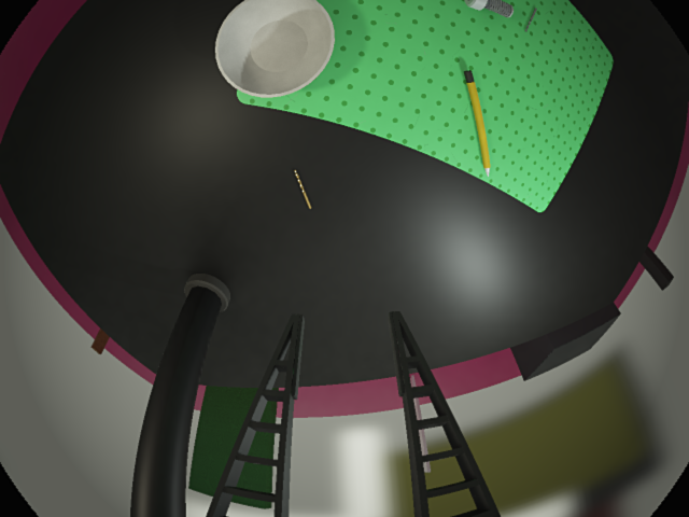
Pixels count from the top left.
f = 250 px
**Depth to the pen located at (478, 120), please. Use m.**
Looks like 0.237 metres.

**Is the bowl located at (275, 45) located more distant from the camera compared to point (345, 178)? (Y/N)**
N

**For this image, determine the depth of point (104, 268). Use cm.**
Approximately 37.1 centimetres.

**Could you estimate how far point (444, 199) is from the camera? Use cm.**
Around 31.9 centimetres.

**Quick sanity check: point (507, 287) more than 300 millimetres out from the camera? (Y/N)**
Y

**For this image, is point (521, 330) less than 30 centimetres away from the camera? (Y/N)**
N

